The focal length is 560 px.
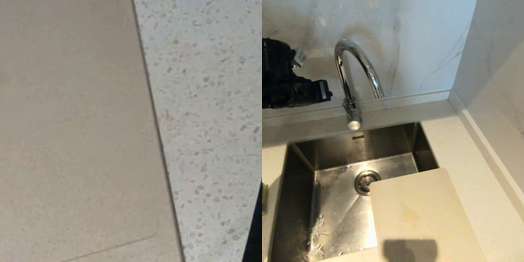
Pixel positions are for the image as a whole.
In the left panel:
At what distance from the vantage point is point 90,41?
40.0cm

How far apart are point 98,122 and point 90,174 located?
3.4cm

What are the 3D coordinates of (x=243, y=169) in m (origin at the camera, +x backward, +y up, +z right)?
(-0.336, -0.023, 0.067)

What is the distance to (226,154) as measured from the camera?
1.123ft

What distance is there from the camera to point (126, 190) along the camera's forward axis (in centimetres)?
35.2

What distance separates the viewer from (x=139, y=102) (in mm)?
372

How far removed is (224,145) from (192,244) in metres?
0.062

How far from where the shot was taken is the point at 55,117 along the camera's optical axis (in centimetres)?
38.4

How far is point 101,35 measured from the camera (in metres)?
0.400

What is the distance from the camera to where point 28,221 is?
14.22 inches

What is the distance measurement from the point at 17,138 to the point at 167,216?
0.111m

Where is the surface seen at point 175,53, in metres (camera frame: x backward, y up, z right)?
(-0.380, 0.052, 0.030)

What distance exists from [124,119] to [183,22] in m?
0.079

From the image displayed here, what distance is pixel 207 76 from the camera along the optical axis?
1.204 feet

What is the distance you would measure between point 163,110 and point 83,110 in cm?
5.2

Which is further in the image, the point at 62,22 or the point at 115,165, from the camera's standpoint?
the point at 62,22

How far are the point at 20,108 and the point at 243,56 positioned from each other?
0.484 feet

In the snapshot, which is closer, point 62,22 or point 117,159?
point 117,159

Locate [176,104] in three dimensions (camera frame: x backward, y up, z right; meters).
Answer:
(-0.364, 0.017, 0.029)

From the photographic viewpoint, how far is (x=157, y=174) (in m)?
0.350
